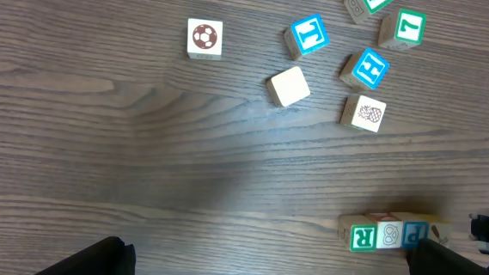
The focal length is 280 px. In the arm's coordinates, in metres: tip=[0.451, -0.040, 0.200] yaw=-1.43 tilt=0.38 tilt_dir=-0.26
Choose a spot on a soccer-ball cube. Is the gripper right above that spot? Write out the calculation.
Soccer-ball cube: at (204, 38)
Going straight down, the gripper lands at: (231, 166)
Gap right in the picture ≈ -0.025 m
Gap up in the picture ≈ 0.121 m
Picture right, in the arm's axes = (cos(yaw), sin(yaw)) = (cos(-1.43), sin(-1.43)) = (0.140, -0.990)
Picture up, in the arm's axes = (-sin(yaw), cos(yaw)) = (0.990, 0.140)
Move = gap right × picture right + gap up × picture up = -0.025 × (0.140, -0.990) + 0.121 × (0.990, 0.140) = (0.116, 0.042) m
Goal = tip + move = (0.451, -0.040) + (0.116, 0.042) = (0.567, 0.002) m
Length of the move = √(0.116² + 0.042²) = 0.123 m
Lined up (within 0.02 m)? 0.123 ≥ 0.02, so no
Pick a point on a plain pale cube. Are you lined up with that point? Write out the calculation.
Plain pale cube: at (288, 86)
Going straight down, the gripper lands at: (231, 166)
Gap right in the picture ≈ 0.052 m
Gap up in the picture ≈ 0.081 m
Picture right, in the arm's axes = (cos(yaw), sin(yaw)) = (cos(-1.43), sin(-1.43)) = (0.140, -0.990)
Picture up, in the arm's axes = (-sin(yaw), cos(yaw)) = (0.990, 0.140)
Move = gap right × picture right + gap up × picture up = 0.052 × (0.140, -0.990) + 0.081 × (0.990, 0.140) = (0.087, -0.040) m
Goal = tip + move = (0.451, -0.040) + (0.087, -0.040) = (0.538, -0.080) m
Length of the move = √(0.087² + (-0.040)²) = 0.096 m
Lined up (within 0.02 m)? 0.096 ≥ 0.02, so no
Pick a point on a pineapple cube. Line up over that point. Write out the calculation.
Pineapple cube: at (363, 112)
Going straight down, the gripper lands at: (231, 166)
Gap right in the picture ≈ 0.129 m
Gap up in the picture ≈ 0.058 m
Picture right, in the arm's axes = (cos(yaw), sin(yaw)) = (cos(-1.43), sin(-1.43)) = (0.140, -0.990)
Picture up, in the arm's axes = (-sin(yaw), cos(yaw)) = (0.990, 0.140)
Move = gap right × picture right + gap up × picture up = 0.129 × (0.140, -0.990) + 0.058 × (0.990, 0.140) = (0.075, -0.120) m
Goal = tip + move = (0.451, -0.040) + (0.075, -0.120) = (0.526, -0.160) m
Length of the move = √(0.075² + (-0.120)²) = 0.142 m
Lined up to begin with (within 0.02 m)? 0.142 ≥ 0.02, so no
